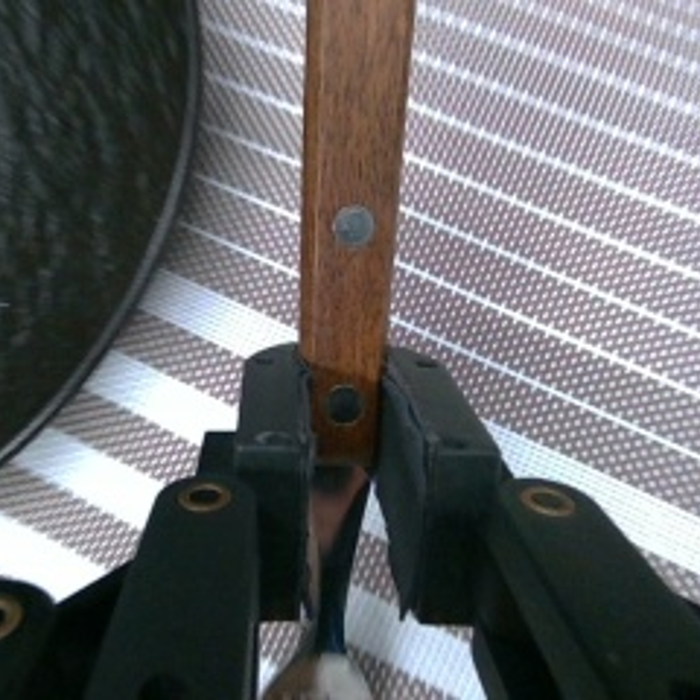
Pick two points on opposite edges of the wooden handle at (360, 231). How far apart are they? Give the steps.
Actual size: about 1.2 cm
Opposite edges: (303, 230), (396, 233)
Size in the image = sqrt((396 - 303)^2 + (233 - 230)^2) = 93 px
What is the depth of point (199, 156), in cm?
16.3
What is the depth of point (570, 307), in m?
0.148
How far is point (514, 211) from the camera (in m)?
0.154
